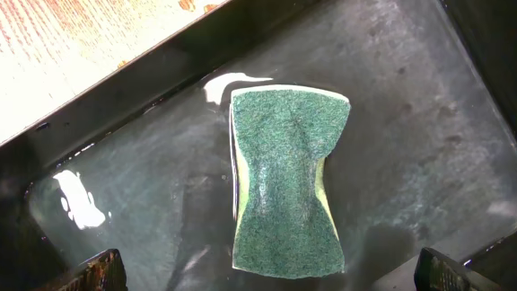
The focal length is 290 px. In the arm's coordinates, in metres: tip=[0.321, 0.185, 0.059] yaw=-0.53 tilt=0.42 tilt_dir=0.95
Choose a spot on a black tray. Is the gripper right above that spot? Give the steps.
Black tray: at (433, 183)
Where the gripper would land: (266, 235)
Offset right in the image ≈ 0.096 m
Offset up in the image ≈ 0.019 m
Image right, in the arm's axes = (cos(yaw), sin(yaw)) = (cos(-0.53), sin(-0.53)) = (0.863, -0.506)
Image up, in the arm's axes = (-sin(yaw), cos(yaw)) = (0.506, 0.863)
Move = offset right × image right + offset up × image up = 0.096 × (0.863, -0.506) + 0.019 × (0.506, 0.863) = (0.092, -0.032) m
Goal = tip + move = (0.321, 0.185) + (0.092, -0.032) = (0.413, 0.153) m
Distance to move = √(0.092² + (-0.032)²) = 0.097 m
Lined up (within 0.02 m)? 0.097 ≥ 0.02, so no
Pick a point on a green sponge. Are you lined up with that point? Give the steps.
Green sponge: at (287, 121)
Where the gripper would land: (266, 235)
Offset right in the image ≈ 0.009 m
Offset up in the image ≈ 0.049 m
Image right, in the arm's axes = (cos(yaw), sin(yaw)) = (cos(-0.53), sin(-0.53)) = (0.863, -0.506)
Image up, in the arm's axes = (-sin(yaw), cos(yaw)) = (0.506, 0.863)
Move = offset right × image right + offset up × image up = 0.009 × (0.863, -0.506) + 0.049 × (0.506, 0.863) = (0.033, 0.038) m
Goal = tip + move = (0.321, 0.185) + (0.033, 0.038) = (0.354, 0.223) m
Distance to move = √(0.033² + 0.038²) = 0.050 m
Lined up (within 0.02 m)? 0.050 ≥ 0.02, so no
